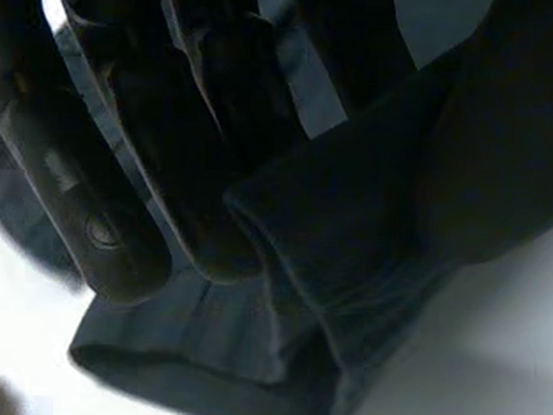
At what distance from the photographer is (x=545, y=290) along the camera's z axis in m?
0.296

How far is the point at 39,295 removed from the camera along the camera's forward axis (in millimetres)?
481

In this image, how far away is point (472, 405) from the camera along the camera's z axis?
0.285 metres

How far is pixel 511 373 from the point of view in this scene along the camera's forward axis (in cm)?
28.4
